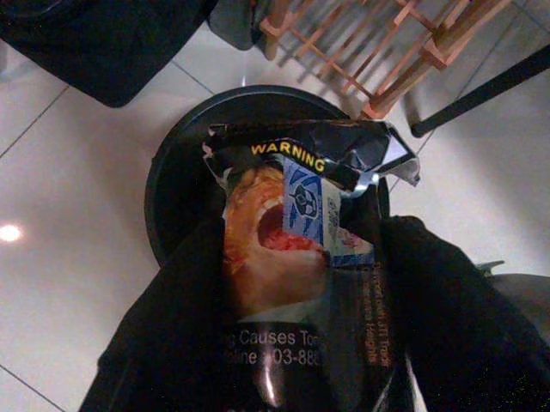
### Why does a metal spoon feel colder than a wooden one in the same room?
Metal conducts heat away from your hand faster than wood does.

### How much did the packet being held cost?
The photo can't tell me that.

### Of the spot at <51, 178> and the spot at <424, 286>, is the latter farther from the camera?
No.

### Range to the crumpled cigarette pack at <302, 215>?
91 mm.

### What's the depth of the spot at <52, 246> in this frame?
542 mm.

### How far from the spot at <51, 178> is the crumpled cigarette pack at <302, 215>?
585 mm.

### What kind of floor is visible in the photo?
The floor is covered in pale, glossy tiles.

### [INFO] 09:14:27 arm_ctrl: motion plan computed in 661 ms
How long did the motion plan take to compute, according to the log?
The log says it took 661 ms.

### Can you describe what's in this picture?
A dark gripper holds a crumpled black packet with a health warning over a round black container, with a wooden rack and other dark objects nearby.

